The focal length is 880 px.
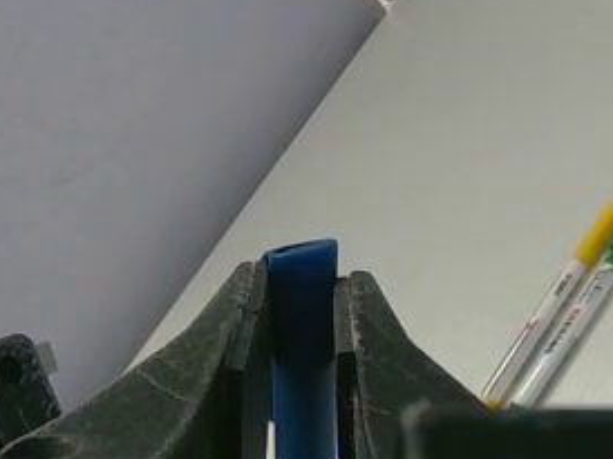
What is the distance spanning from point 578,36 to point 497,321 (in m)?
0.256

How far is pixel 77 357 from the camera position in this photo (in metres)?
0.846

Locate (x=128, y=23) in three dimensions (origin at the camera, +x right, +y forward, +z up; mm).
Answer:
(-171, 845, 199)

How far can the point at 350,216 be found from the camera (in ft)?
2.338

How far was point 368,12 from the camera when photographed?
3.241 ft

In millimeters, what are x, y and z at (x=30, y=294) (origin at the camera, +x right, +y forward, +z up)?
(-252, 819, -58)

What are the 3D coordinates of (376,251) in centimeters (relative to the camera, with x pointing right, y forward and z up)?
(5.2, 65.1, -1.6)

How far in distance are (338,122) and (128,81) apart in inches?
8.13

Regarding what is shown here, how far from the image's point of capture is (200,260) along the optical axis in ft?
2.962

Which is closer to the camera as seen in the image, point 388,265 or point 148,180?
point 388,265

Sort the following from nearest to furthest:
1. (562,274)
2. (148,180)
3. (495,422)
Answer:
(495,422)
(562,274)
(148,180)

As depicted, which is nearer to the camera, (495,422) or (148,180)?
(495,422)

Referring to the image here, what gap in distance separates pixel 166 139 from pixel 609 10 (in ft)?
1.442

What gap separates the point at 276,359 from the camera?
0.146 metres

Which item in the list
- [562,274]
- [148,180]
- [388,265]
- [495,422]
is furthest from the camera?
[148,180]

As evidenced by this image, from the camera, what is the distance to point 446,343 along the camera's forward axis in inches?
21.06

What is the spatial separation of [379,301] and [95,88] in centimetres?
75.3

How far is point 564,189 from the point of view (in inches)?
21.61

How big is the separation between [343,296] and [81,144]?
0.741 metres

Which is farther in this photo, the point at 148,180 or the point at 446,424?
the point at 148,180

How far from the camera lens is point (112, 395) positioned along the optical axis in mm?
93

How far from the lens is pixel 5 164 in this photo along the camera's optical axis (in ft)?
2.615

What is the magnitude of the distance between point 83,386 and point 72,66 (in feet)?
0.988
